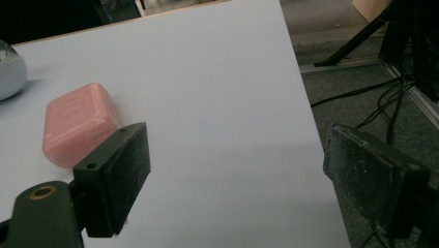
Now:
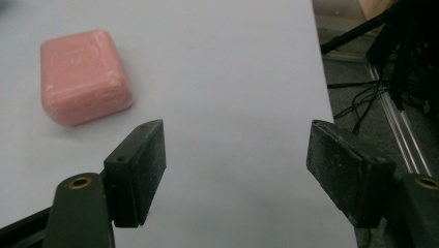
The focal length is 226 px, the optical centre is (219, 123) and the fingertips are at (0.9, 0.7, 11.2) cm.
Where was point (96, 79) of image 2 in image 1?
[85, 121]
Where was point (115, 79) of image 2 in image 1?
[100, 117]
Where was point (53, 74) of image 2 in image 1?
[52, 125]
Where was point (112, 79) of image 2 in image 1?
[98, 118]
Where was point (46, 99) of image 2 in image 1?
[45, 146]
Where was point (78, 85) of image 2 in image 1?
[70, 129]
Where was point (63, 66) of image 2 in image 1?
[61, 117]
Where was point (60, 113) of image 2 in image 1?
[58, 156]
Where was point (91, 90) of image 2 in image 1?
[81, 131]
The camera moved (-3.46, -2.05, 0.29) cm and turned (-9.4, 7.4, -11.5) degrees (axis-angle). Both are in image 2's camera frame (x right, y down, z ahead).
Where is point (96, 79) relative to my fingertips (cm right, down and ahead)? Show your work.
In image 1: (85, 121)
Lens distortion: small
Without the rotation = (85, 121) rotated by (9.4, -7.4, 11.5) degrees = (45, 48)
Parallax in x = 45 - 96 = -51 px
Pixels from centre = 45 - 219 = -174 px
Depth = (focal length * move right - pixels from centre * move ahead) / parallax = (226 * (-3.46) - (-174) * 0.29) / (-51) = (-781.96 - (-50.46)) / (-51) = -731.5 / (-51) = 14.3 cm
Right of the camera = (x - centre x) * depth / focal length = (96 - 219) * 14.3 / 226 = -7.8 cm
Down from the camera = (y - centre y) * depth / focal length = (79 - 123) * 14.3 / 226 = -2.8 cm
Offset = (right, down, depth) - fingertips = (-7.8, -2.8, 14.3) - (0.9, 0.7, 11.2) = (-8.7, -3.5, 3.1) cm
Is that point where the fingertips would close? no
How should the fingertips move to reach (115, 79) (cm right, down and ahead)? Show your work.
In image 1: (100, 117)
Lens distortion: small
Without the rotation = (100, 117) rotated by (9.4, -7.4, 11.5) degrees = (64, 48)
Parallax in x = 64 - 115 = -51 px
Pixels from centre = 64 - 219 = -155 px
Depth = (focal length * move right - pixels from centre * move ahead) / parallax = (226 * (-3.46) - (-155) * 0.29) / (-51) = (-781.96 - (-44.95)) / (-51) = -737.01 / (-51) = 14.5 cm
Right of the camera = (x - centre x) * depth / focal length = (115 - 219) * 14.5 / 226 = -6.7 cm
Down from the camera = (y - centre y) * depth / focal length = (79 - 123) * 14.5 / 226 = -2.8 cm
Offset = (right, down, depth) - fingertips = (-6.7, -2.8, 14.5) - (0.9, 0.7, 11.2) = (-7.6, -3.5, 3.3) cm
Is that point where the fingertips would close? no
